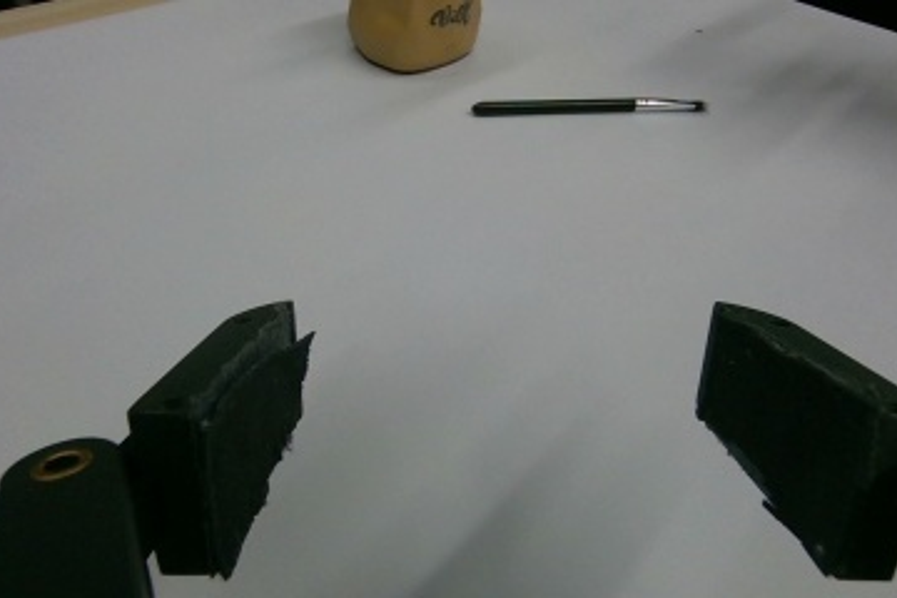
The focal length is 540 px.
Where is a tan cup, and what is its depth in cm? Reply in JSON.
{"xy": [412, 33], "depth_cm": 31.4}
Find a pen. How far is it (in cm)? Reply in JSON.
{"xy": [614, 105], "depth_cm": 32.8}
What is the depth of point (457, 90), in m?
0.33
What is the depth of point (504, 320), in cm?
21.7
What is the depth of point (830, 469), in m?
0.07
